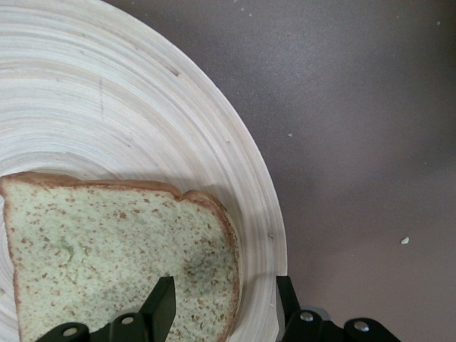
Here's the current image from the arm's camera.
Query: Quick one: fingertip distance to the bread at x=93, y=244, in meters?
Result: 0.080
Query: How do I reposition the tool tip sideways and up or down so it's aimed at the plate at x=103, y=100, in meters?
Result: 0.067 left and 0.105 up
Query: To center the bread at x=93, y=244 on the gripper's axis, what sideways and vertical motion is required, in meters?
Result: 0.076 left and 0.024 up
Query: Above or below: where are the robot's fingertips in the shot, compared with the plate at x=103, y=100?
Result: below
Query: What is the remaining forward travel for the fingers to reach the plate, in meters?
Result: 0.009
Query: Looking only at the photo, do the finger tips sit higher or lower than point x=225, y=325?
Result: higher
